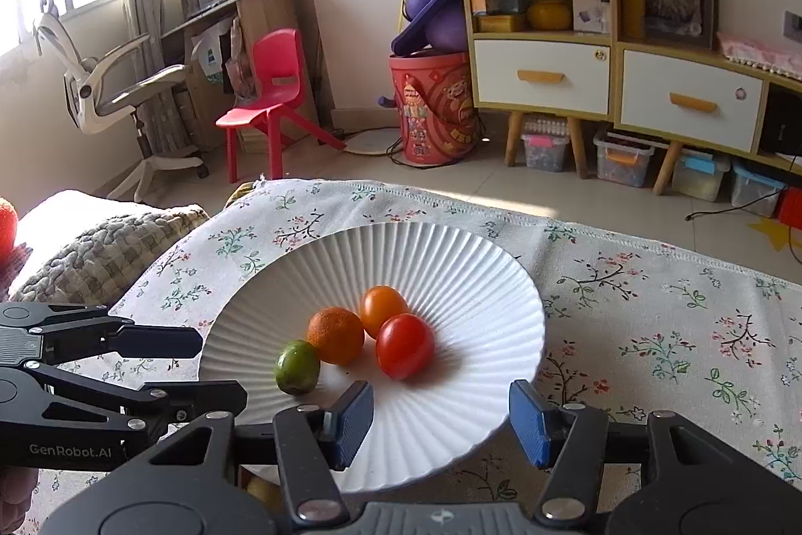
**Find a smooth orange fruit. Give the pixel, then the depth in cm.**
(383, 302), 25.8 cm

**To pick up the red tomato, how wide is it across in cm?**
3.5 cm

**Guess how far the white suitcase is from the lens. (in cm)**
No white suitcase in view, so I can't say.

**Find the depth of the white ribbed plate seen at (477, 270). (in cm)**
27.2 cm

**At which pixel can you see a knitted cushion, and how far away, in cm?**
(105, 254), 36.3 cm

